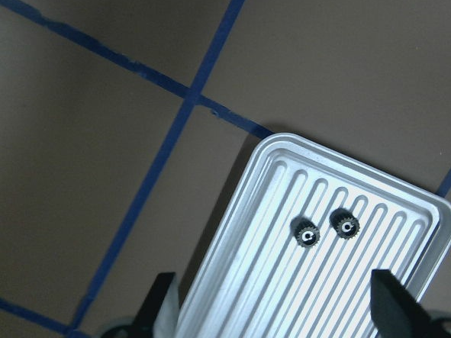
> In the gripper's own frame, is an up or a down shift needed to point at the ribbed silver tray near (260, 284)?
down
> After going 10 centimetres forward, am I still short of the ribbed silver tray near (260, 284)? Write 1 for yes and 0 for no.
1
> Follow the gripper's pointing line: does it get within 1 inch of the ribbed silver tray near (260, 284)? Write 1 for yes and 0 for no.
0
